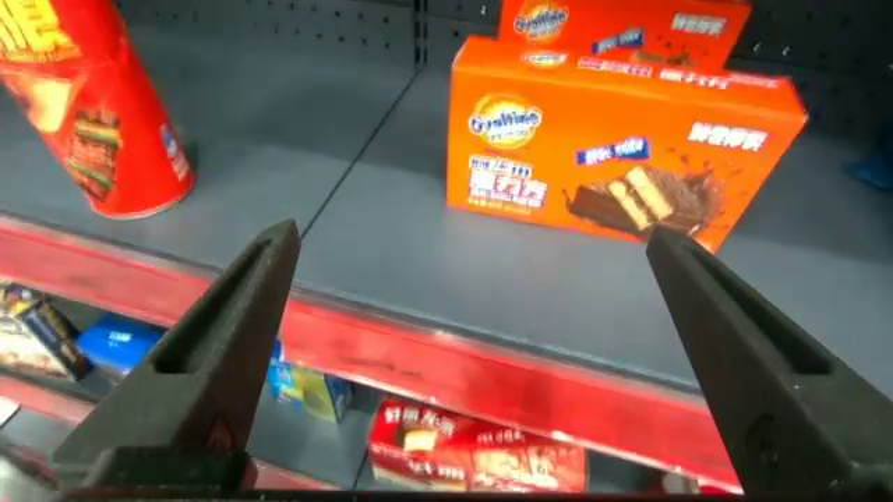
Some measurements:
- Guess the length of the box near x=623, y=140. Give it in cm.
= 17.3
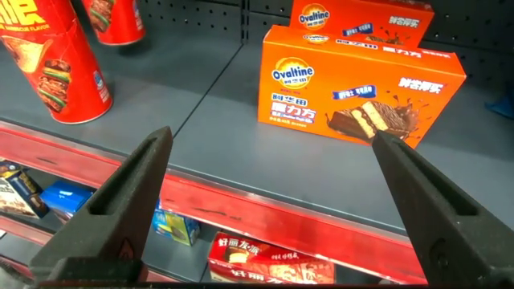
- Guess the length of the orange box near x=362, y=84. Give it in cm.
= 17.2
